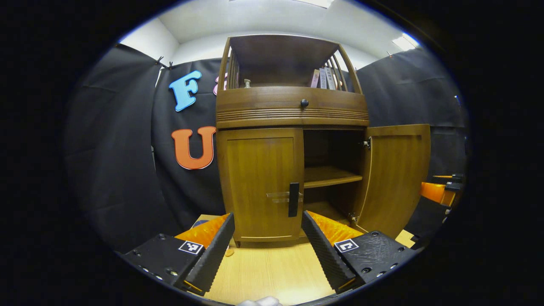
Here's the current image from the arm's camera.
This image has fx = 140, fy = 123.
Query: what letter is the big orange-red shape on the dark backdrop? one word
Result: u
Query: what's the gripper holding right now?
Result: nothing, it looks empty
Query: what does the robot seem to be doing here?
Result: it seems to be opening or closing the doors of a wooden cabinet.
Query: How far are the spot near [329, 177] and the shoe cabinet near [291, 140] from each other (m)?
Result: 0.230 metres
